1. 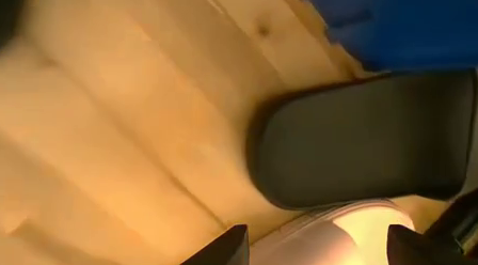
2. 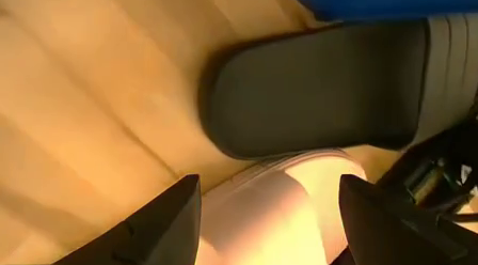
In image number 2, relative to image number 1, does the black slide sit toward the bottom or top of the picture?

top

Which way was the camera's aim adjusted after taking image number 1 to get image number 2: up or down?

down

